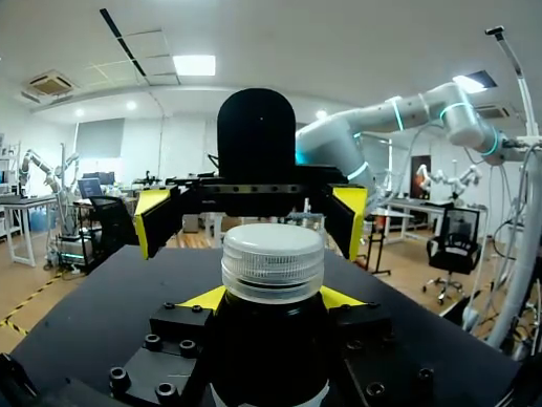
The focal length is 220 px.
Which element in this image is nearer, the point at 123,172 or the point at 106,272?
the point at 106,272

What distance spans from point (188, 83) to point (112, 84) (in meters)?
1.272

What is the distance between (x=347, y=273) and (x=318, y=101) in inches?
145.37

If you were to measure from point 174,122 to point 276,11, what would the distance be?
130.76 inches

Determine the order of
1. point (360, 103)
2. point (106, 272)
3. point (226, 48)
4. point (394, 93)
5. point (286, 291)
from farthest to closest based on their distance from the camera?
point (360, 103) > point (394, 93) > point (226, 48) > point (106, 272) > point (286, 291)

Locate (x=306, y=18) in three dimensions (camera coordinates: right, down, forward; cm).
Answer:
(33.6, -168.5, 148.6)

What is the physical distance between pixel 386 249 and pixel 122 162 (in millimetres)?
5574

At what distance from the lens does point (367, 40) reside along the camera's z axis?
5.521ft

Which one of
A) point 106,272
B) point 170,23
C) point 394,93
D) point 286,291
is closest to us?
point 286,291

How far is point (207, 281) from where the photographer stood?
0.461 metres

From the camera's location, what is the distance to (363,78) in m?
2.556

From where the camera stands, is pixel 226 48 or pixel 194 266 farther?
pixel 226 48

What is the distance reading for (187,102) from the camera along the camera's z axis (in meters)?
3.438

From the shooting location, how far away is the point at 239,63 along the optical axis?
2393 millimetres

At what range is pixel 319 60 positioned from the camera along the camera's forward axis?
225.7 cm

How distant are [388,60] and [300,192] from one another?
2.820 metres

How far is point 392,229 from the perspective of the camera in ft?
15.168

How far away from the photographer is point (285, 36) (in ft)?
5.922

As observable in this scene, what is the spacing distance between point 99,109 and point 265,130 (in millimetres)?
4820

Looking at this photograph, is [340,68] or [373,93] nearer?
[340,68]

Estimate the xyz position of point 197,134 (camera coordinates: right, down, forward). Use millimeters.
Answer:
(-1458, -1369, 4119)

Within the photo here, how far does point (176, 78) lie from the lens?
8.713 feet

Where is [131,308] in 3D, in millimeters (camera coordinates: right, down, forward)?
(-243, 186, 302)
